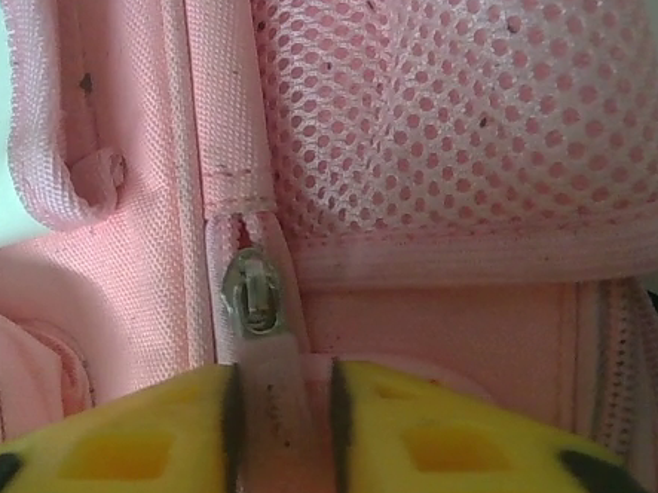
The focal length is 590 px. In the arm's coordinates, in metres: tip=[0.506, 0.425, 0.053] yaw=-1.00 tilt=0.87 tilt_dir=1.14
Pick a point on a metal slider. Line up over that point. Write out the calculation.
Metal slider: pixel (253, 296)
Spot straight below the gripper: (287, 393)
Offset right in the image ≈ -0.001 m
Offset up in the image ≈ 0.016 m
Image right, in the arm's axes = (cos(yaw), sin(yaw)) = (cos(-1.00), sin(-1.00)) = (0.540, -0.841)
Image up, in the arm's axes = (-sin(yaw), cos(yaw)) = (0.841, 0.540)
Move = offset right × image right + offset up × image up = -0.001 × (0.540, -0.841) + 0.016 × (0.841, 0.540) = (0.013, 0.009) m
New position = tip + move = (0.506, 0.425) + (0.013, 0.009) = (0.519, 0.434) m
Length of the move = √(0.013² + 0.009²) = 0.016 m
Lined up before the move (within 0.02 m)? 0.016 < 0.02, so yes
